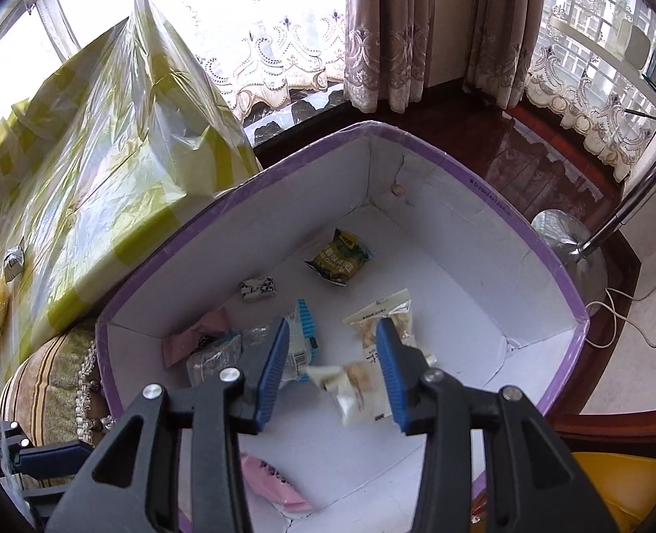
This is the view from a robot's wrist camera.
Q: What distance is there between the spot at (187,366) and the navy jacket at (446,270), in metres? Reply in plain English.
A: I don't see any navy jacket in this image.
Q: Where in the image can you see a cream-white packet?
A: (356,386)
